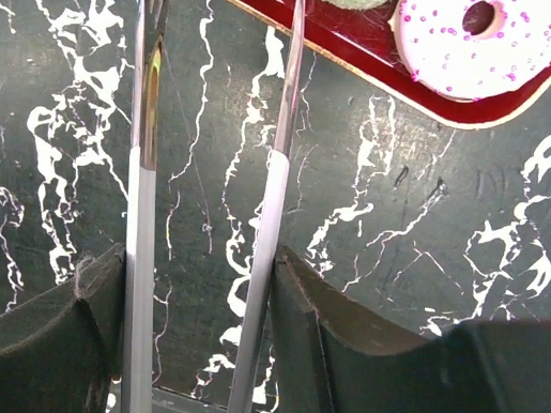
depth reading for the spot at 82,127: 27 cm
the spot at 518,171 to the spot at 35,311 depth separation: 18 cm
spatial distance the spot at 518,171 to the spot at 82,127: 25 cm
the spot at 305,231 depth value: 29 cm
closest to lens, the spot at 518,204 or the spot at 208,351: the spot at 518,204
